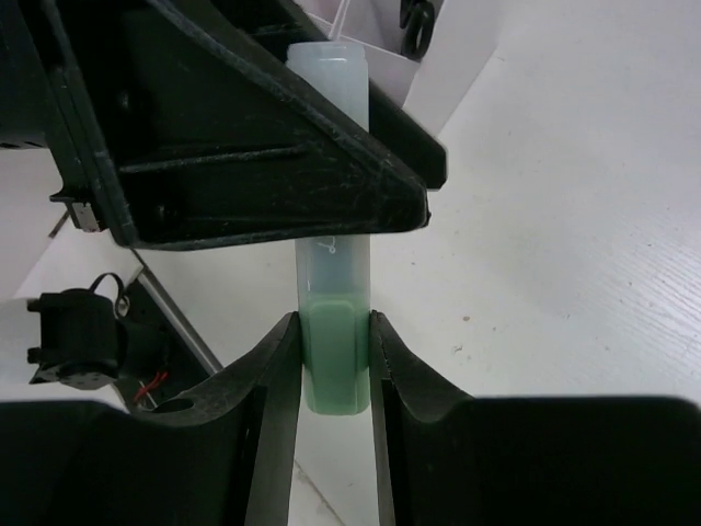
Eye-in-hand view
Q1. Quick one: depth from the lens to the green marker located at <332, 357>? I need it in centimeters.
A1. Somewhere near 13.5 centimeters.

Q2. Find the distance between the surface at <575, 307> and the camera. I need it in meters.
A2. Around 0.336 meters.

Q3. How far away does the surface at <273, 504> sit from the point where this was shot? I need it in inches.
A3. About 3.5 inches.

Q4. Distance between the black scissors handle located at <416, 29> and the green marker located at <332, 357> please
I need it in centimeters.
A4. About 29.7 centimeters apart.

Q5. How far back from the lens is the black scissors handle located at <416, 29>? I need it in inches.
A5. Approximately 13.2 inches.

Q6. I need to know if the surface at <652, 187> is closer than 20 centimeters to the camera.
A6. No.

